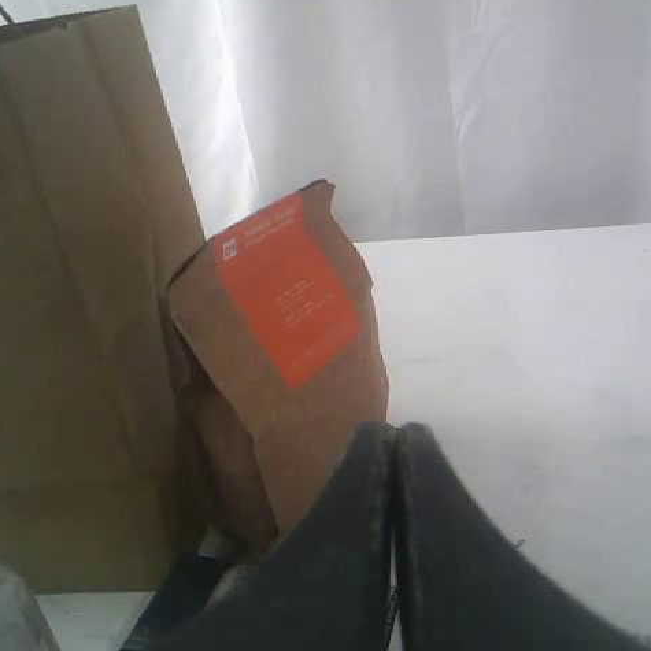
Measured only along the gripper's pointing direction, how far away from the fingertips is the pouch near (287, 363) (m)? 0.201 m.
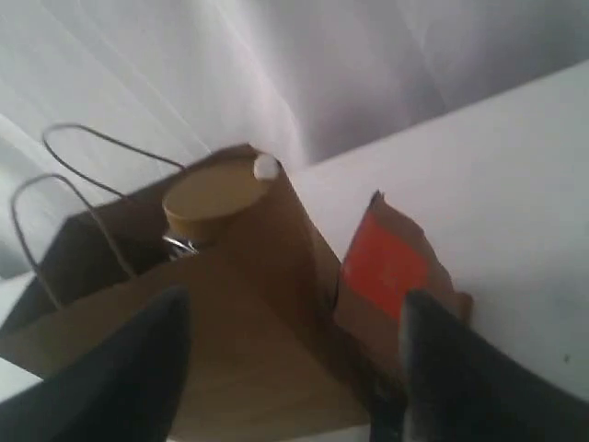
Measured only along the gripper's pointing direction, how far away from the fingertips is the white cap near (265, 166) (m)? 0.231 m.
